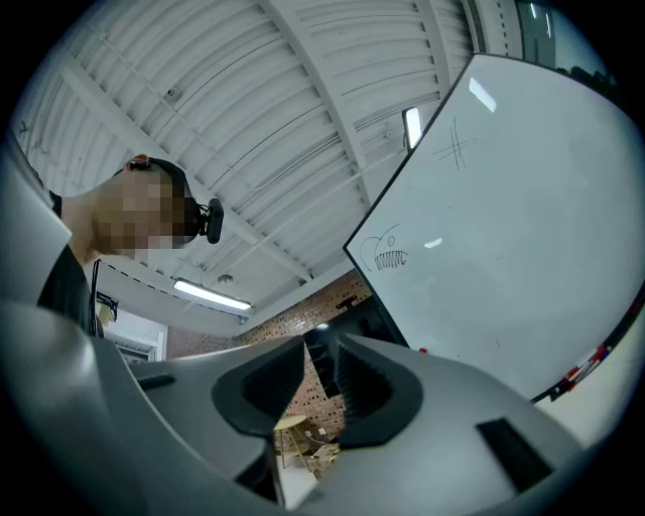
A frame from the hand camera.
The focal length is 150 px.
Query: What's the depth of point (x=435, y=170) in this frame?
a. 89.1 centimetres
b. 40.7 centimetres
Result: b
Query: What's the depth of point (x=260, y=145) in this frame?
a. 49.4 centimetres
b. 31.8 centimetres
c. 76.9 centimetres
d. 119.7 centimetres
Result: d
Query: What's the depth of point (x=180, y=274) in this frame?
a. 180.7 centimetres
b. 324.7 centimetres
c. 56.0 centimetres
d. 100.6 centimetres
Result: a
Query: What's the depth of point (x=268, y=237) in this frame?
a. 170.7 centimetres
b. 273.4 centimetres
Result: a
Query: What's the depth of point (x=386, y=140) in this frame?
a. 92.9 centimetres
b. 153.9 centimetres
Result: b
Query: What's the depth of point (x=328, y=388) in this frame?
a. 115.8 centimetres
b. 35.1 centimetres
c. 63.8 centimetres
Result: a
